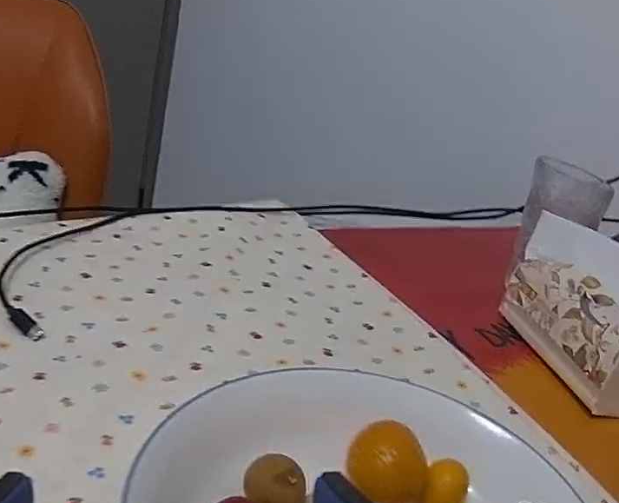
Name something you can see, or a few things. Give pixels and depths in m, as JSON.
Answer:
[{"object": "white plate", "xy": [174, 472], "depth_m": 0.237}, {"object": "tissue box", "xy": [582, 333], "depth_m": 0.437}, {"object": "brownish round fruit", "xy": [273, 485], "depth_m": 0.244}]

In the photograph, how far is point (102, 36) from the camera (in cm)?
159.5

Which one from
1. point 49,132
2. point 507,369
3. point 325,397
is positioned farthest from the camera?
point 49,132

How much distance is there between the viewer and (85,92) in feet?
2.348

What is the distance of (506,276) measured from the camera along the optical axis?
566mm

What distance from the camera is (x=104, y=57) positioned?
63.96 inches

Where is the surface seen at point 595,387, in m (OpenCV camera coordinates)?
(0.202, 0.086, 0.412)

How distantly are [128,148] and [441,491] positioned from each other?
1679 millimetres

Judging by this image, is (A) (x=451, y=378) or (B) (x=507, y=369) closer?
(A) (x=451, y=378)

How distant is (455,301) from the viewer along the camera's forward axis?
52.9 cm

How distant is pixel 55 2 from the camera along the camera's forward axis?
752mm

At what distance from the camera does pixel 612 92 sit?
80.7 cm

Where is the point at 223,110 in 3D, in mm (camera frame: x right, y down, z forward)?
(-202, -348, 1559)

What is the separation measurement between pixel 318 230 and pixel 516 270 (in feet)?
0.607

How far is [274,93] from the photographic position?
1397 mm

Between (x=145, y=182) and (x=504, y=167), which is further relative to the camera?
(x=145, y=182)

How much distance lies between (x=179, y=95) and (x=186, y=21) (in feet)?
0.687

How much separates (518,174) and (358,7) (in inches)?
18.28
